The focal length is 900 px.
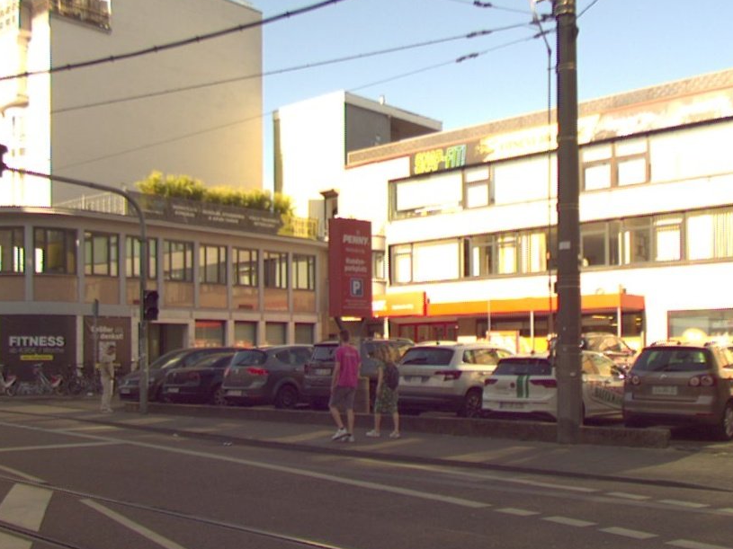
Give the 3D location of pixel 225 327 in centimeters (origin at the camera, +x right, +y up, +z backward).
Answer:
(-594, -218, -3748)

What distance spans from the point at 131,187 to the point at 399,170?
12.5 m

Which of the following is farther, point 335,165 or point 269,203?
point 335,165

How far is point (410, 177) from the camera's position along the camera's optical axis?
41.7m

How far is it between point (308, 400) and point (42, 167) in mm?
24062

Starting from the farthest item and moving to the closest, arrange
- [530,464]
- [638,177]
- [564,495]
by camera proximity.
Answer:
[638,177]
[530,464]
[564,495]

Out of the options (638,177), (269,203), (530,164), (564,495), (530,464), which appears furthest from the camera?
(269,203)

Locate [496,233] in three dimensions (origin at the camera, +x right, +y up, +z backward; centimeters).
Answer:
(556, 169, -3853)

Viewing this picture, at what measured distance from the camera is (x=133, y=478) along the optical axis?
12132 millimetres

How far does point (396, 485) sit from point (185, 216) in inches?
1069

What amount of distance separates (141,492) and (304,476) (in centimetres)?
263

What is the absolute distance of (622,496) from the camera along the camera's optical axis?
10.4 m

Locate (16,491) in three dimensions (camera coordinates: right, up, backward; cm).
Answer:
(-433, -260, -1089)

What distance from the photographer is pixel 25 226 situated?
31.8 meters

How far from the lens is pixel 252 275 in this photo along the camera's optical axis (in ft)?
128

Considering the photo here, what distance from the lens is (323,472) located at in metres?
13.1

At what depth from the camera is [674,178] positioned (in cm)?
3379

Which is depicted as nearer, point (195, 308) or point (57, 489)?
point (57, 489)

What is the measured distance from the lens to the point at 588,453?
14191mm

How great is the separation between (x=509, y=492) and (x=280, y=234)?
102 ft

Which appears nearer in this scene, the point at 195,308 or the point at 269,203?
the point at 195,308

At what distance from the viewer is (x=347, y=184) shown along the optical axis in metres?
44.5

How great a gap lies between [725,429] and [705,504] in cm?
457
